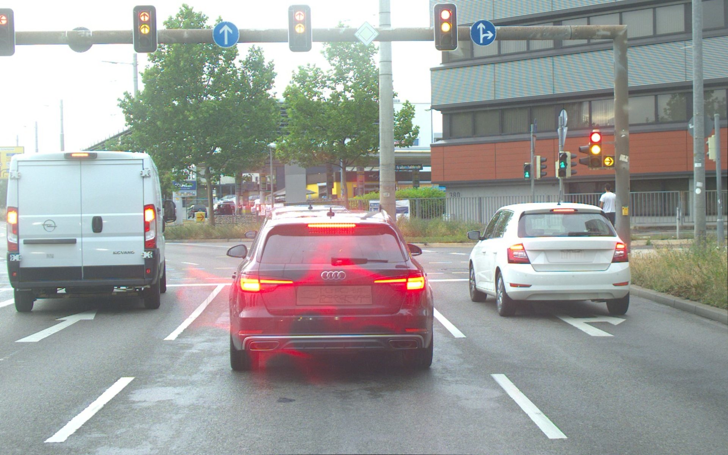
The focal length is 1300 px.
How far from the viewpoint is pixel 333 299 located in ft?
34.7

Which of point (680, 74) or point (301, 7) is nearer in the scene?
point (301, 7)

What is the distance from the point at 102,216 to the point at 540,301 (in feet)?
19.8

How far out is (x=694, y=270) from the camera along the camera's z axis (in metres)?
19.0

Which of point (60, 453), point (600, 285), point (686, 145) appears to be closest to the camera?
point (60, 453)

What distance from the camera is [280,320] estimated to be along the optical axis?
34.8 ft

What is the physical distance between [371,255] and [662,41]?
5071cm

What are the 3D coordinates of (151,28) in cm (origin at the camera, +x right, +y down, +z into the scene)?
(-465, -427, 2871)

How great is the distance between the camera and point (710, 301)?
17313 millimetres

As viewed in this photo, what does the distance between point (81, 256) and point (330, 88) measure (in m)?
36.9

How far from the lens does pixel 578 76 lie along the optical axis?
62197 millimetres

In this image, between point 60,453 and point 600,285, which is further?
point 600,285

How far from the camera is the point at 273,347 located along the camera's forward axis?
34.9 ft

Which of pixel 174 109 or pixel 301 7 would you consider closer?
pixel 301 7

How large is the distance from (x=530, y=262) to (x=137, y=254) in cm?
539

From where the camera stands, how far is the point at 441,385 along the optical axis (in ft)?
34.6

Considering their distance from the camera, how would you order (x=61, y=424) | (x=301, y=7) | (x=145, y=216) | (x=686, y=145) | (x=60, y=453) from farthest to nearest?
(x=686, y=145), (x=301, y=7), (x=145, y=216), (x=61, y=424), (x=60, y=453)

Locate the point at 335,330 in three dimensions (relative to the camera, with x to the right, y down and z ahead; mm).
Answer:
(-211, 874, 10618)

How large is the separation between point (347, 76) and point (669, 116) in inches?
627

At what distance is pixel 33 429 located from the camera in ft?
28.3

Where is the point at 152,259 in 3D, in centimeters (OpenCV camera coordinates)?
(-287, 50, 1778)

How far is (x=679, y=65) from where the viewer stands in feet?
192

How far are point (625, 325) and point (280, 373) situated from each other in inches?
239
